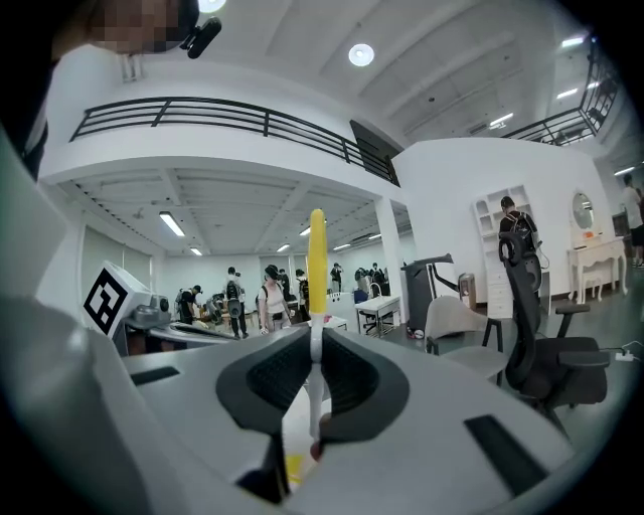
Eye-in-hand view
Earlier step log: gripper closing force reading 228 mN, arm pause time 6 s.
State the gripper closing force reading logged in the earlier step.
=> 228 mN
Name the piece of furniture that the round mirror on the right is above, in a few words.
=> a white table with curved legs
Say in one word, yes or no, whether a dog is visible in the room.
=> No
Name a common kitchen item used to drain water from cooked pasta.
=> a colander
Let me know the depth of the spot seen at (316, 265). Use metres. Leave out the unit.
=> 0.11
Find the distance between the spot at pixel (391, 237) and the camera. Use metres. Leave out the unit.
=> 2.60
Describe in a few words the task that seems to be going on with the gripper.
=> gripping a slim, upright object
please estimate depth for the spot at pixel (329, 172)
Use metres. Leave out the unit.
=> 2.04
